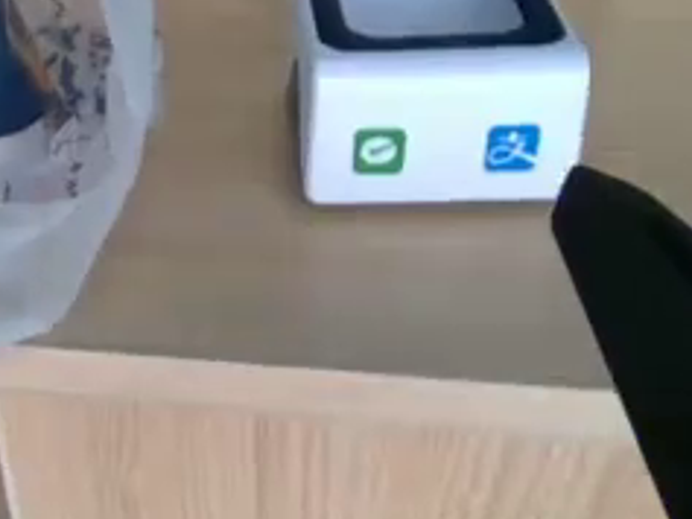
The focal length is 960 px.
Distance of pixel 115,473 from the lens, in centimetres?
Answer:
About 34.2 centimetres
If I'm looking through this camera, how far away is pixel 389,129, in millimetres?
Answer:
About 359 millimetres
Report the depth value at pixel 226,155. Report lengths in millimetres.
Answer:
About 408 millimetres
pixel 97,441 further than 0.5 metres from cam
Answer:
No
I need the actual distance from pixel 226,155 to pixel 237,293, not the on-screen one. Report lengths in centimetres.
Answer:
About 8.7 centimetres
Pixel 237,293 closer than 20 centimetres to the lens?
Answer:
No
